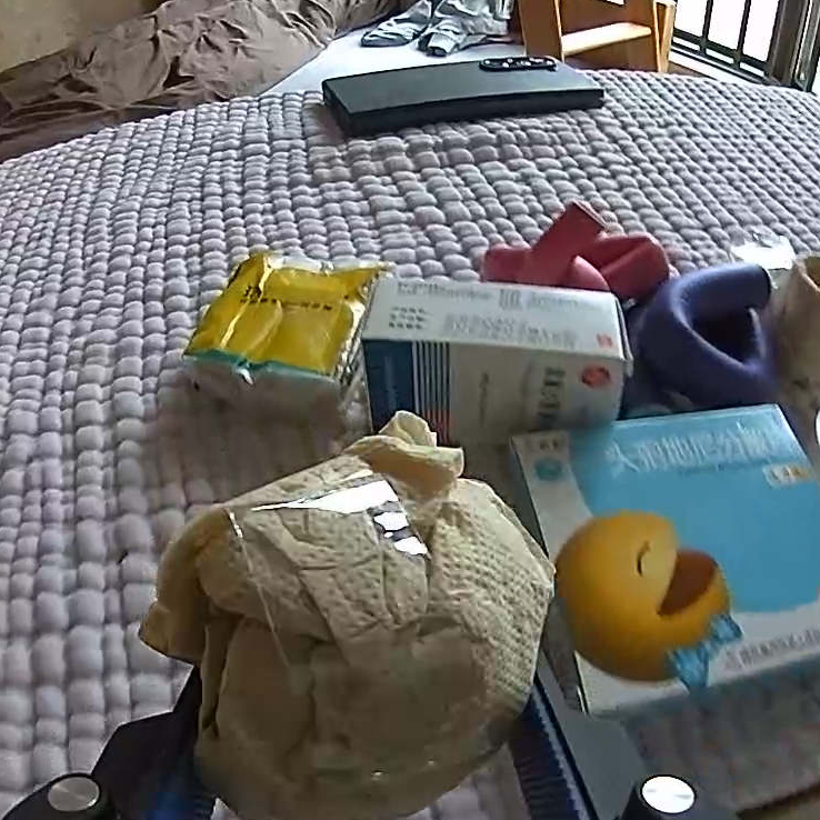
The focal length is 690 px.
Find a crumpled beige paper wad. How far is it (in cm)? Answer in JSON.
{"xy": [361, 633], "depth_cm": 8.3}
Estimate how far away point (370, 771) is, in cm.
8.6
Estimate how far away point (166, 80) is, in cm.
136.8
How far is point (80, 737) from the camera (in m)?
0.159
